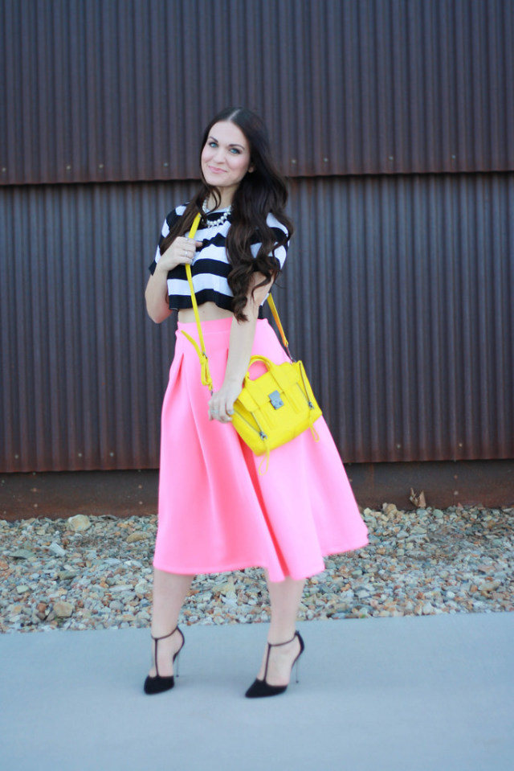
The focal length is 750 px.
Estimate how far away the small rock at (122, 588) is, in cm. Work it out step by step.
Edges: (109, 589), (132, 587)
Physical span ≈ 11.8 cm
Span in the image = sqrt((132 - 109)^2 + (589 - 587)^2) = 23 px
Depth = focal length * physical span / span in the image = 750 * 11.8 / 23 = 384.8 cm
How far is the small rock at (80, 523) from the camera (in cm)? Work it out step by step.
Edges: (66, 523), (91, 523)
Physical span ≈ 15.7 cm
Span in the image = 91 - 66 = 25 px
Depth = focal length * physical span / span in the image = 750 * 15.7 / 25 = 471.0 cm
